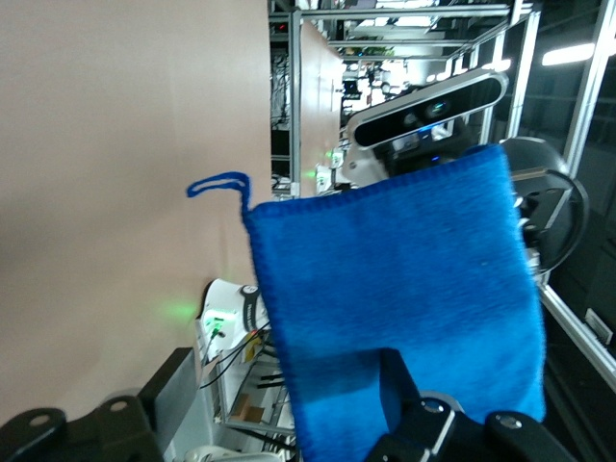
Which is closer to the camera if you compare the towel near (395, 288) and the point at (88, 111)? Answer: Looks like the towel near (395, 288).
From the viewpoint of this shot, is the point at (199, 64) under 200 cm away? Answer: Yes.
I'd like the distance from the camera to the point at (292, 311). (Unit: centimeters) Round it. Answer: Roughly 15 cm.
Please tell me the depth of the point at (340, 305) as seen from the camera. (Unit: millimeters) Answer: Roughly 153 mm.
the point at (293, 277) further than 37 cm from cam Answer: No.
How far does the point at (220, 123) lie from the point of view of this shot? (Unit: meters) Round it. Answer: Looks like 1.02 m.
